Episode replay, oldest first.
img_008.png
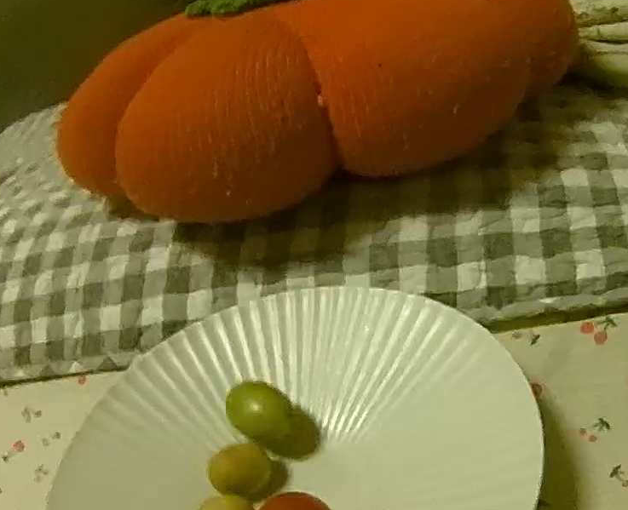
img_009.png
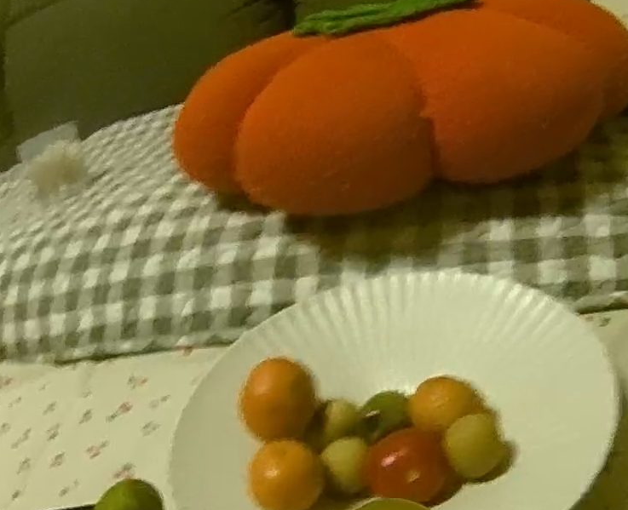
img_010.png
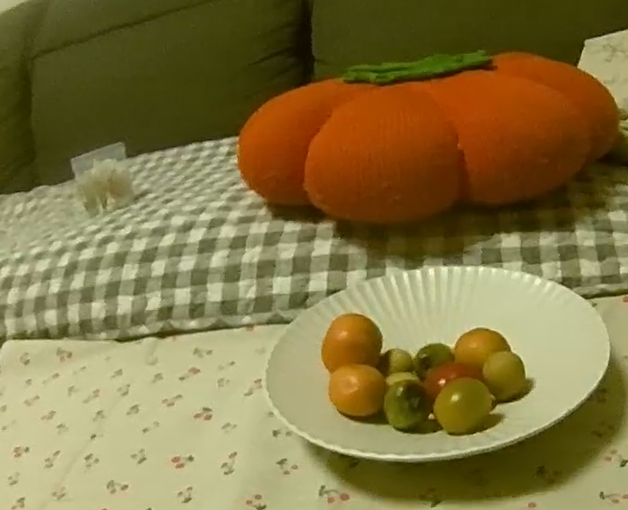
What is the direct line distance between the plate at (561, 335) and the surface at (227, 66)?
Close to 79.6 cm.
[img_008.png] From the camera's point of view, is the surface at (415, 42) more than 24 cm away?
Yes
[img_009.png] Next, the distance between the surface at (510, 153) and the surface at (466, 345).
Straight line: 11.9 cm.
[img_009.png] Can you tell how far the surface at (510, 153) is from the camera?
36.0 cm or so.
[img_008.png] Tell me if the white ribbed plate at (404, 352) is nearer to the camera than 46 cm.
Yes
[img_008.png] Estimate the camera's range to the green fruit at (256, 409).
It's 27.3 cm away.
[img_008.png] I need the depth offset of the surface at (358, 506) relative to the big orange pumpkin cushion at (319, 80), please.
Something like -7.5 cm.
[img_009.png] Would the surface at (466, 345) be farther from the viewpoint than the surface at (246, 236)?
No
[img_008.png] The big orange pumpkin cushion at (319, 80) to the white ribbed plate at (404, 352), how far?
It comes to 14.4 cm.
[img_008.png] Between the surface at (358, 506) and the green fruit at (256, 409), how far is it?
Close to 6.2 cm.
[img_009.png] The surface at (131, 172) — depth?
Roughly 66.2 cm.
